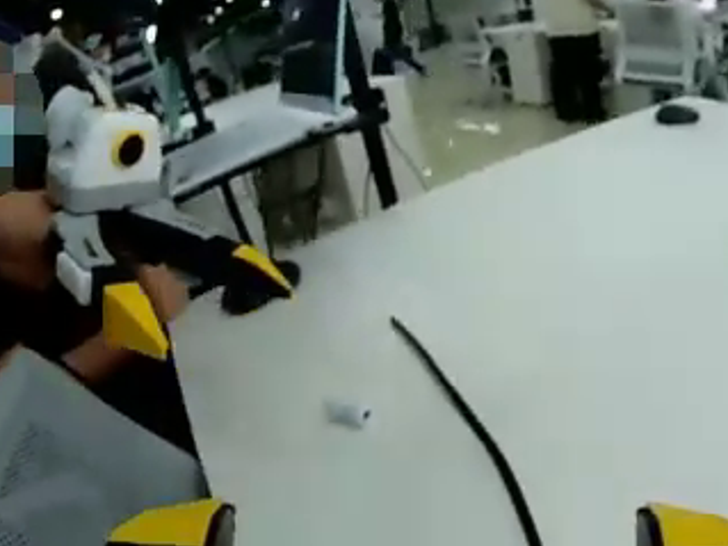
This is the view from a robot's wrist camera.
At what distance from the camera does the white desk @ x=692, y=304 appear, in feet?

1.1 feet.

Please verify whether the lens is less than 0.4 feet from the spot at x=658, y=542.

Yes.

Need to know how much deeper the spot at x=215, y=60 is than the spot at x=434, y=145. Use feet.

3.0 feet.

How far into the scene is the spot at x=466, y=39, counting from the camera, in feet?

17.1 feet.

Which one is closer up, the spot at x=656, y=74 or the spot at x=706, y=375?

The spot at x=706, y=375.

From the camera, how far is the spot at x=528, y=113, in feet?

13.1 feet.

